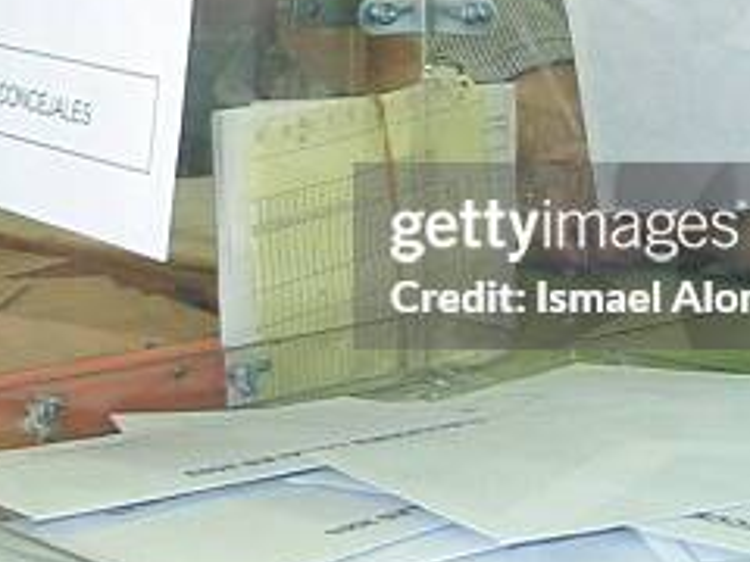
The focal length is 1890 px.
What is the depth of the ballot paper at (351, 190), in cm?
75.2
